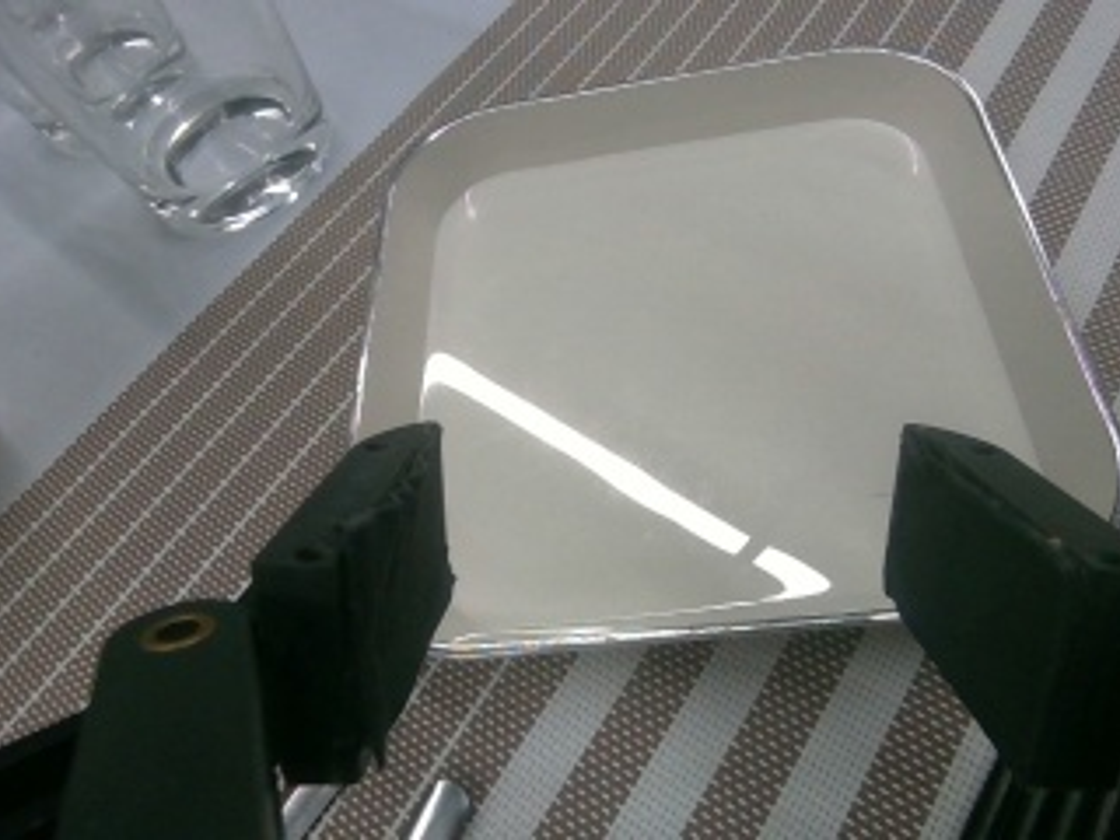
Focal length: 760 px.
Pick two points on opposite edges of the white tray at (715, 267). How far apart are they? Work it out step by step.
Physical size: about 16.3 cm
Opposite edges: (359, 417), (1057, 303)
Size in pixels = sqrt((1057 - 359)^2 + (417 - 303)^2) = 707 px
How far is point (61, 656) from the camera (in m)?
0.175
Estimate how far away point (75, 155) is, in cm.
27.1
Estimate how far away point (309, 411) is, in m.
0.197
